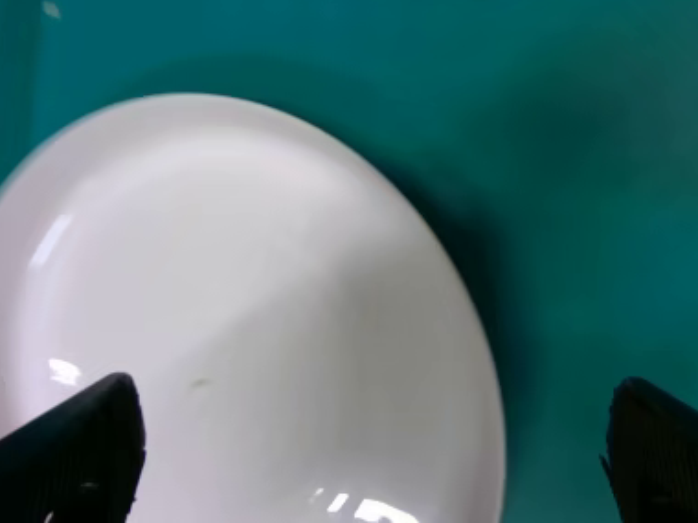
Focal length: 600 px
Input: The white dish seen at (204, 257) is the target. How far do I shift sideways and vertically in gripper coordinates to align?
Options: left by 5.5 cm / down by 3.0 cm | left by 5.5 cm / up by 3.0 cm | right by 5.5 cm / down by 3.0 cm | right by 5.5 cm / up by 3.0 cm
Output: left by 5.5 cm / down by 3.0 cm
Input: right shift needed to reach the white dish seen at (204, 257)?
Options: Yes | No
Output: No
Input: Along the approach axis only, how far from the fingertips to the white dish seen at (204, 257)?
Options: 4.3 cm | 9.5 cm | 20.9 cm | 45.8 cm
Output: 9.5 cm
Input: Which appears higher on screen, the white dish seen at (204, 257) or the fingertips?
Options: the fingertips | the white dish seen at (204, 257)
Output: the white dish seen at (204, 257)
